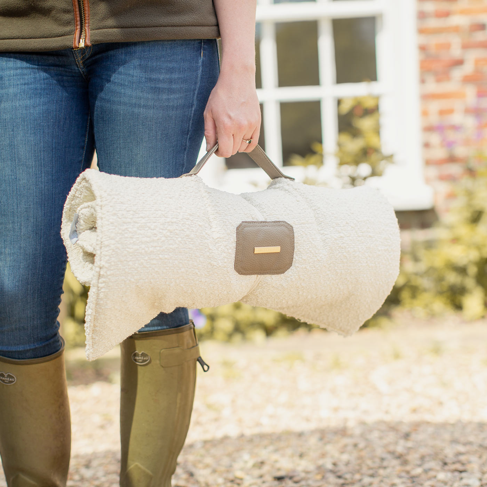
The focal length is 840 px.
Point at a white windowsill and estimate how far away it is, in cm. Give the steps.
Pixel: (388, 183)
Edge pixels: (199, 173), (431, 191)
Size in pixels = √((431 - 199)² + (191 - 173)²) = 233 px
Physical size ≈ 118.3 cm
Distance = focal length × physical size / size in pixels = 840 × 118.3 / 233 = 426.5 cm
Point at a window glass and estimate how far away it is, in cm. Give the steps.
Pixel: (297, 53)
Edge pixels: (296, 22), (298, 86)
Size in pixels = √((298 - 296)² + (86 - 22)²) = 64 px
Physical size ≈ 33.6 cm
Distance = focal length × physical size / size in pixels = 840 × 33.6 / 64 = 441.0 cm
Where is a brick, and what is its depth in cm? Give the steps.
Pixel: (439, 64)
Edge pixels: (420, 65), (462, 62)
Size in pixels = √((462 - 420)² + (65 - 62)²) = 42 px
Physical size ≈ 21.4 cm
Distance = focal length × physical size / size in pixels = 840 × 21.4 / 42 = 428.0 cm
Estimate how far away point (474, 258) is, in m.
4.002
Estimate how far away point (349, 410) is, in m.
3.197
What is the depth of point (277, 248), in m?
2.264
